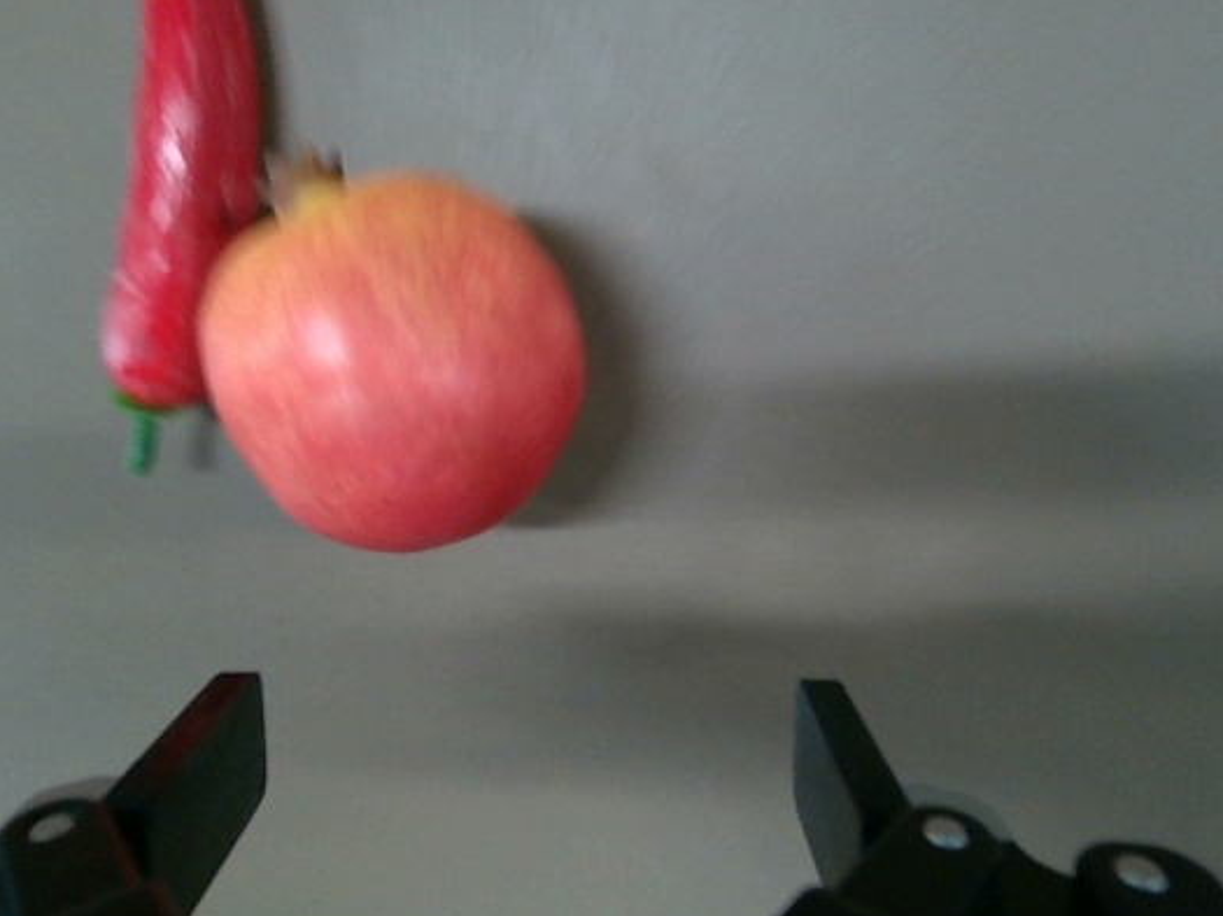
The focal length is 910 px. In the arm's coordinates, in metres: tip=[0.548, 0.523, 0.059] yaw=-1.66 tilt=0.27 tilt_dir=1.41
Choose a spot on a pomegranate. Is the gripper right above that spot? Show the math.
Pomegranate: pixel (392, 332)
Going straight down, the gripper lands at: (624, 580)
Gap right in the image ~ -0.023 m
Gap up in the image ~ 0.067 m
Image right, in the arm's axes = (cos(yaw), sin(yaw)) = (cos(-1.66), sin(-1.66)) = (-0.089, -0.996)
Image up, in the arm's axes = (-sin(yaw), cos(yaw)) = (0.996, -0.089)
Move = gap right * image right + gap up * image up = -0.023 * (-0.089, -0.996) + 0.067 * (0.996, -0.089) = (0.069, 0.017) m
Goal = tip + move = (0.548, 0.523) + (0.069, 0.017) = (0.617, 0.540) m
Distance to move = sqrt(0.069**2 + 0.017**2) = 0.071 m
Lined up (within 0.02 m)? 0.071 >= 0.02, so no
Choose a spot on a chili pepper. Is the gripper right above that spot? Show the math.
Chili pepper: pixel (196, 122)
Going straight down, the gripper lands at: (624, 580)
Gap right in the image ~ -0.097 m
Gap up in the image ~ 0.115 m
Image right, in the arm's axes = (cos(yaw), sin(yaw)) = (cos(-1.66), sin(-1.66)) = (-0.089, -0.996)
Image up, in the arm's axes = (-sin(yaw), cos(yaw)) = (0.996, -0.089)
Move = gap right * image right + gap up * image up = -0.097 * (-0.089, -0.996) + 0.115 * (0.996, -0.089) = (0.123, 0.086) m
Goal = tip + move = (0.548, 0.523) + (0.123, 0.086) = (0.671, 0.609) m
Distance to move = sqrt(0.123**2 + 0.086**2) = 0.150 m
Lined up (within 0.02 m)? 0.150 >= 0.02, so no
